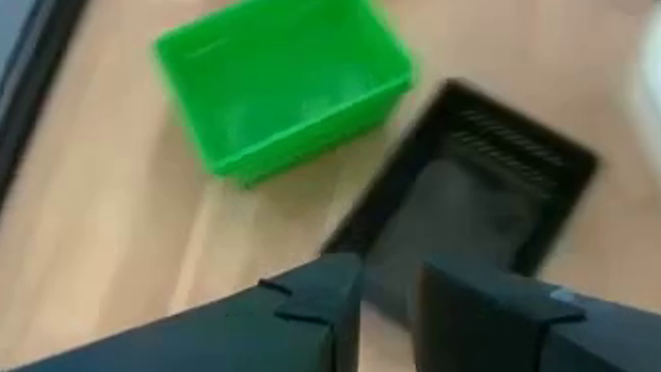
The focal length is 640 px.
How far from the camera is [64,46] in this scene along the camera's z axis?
52.2 cm

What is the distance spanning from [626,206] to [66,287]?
0.393 metres

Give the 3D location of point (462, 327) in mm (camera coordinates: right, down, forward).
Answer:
(16, 18, 81)

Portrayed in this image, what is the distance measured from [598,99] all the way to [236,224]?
289mm

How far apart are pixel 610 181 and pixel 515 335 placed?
1.416ft

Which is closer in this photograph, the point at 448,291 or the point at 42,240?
the point at 448,291

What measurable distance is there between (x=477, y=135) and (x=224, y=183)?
0.604ft

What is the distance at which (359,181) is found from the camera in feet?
1.522

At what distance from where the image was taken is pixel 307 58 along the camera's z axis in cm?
49.7

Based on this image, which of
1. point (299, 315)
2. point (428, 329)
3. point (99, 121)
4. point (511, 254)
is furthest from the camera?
point (99, 121)

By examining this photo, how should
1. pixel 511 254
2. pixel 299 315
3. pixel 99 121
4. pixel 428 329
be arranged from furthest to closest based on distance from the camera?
pixel 99 121, pixel 511 254, pixel 428 329, pixel 299 315

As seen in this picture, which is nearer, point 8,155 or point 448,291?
point 448,291

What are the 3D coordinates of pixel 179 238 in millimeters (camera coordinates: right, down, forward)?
(-106, 37, 450)

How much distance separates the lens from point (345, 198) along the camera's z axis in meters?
0.458

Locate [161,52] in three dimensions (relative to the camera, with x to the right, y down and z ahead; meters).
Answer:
(-0.119, -0.094, 0.447)

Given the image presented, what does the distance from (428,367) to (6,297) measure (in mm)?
419

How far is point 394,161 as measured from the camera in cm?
40.4

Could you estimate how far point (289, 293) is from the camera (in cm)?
7.5

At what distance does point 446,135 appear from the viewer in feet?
1.503

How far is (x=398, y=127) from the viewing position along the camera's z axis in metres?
0.482

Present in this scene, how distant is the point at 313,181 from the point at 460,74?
146 mm

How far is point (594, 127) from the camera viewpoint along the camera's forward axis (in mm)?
478

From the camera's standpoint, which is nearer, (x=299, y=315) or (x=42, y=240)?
(x=299, y=315)
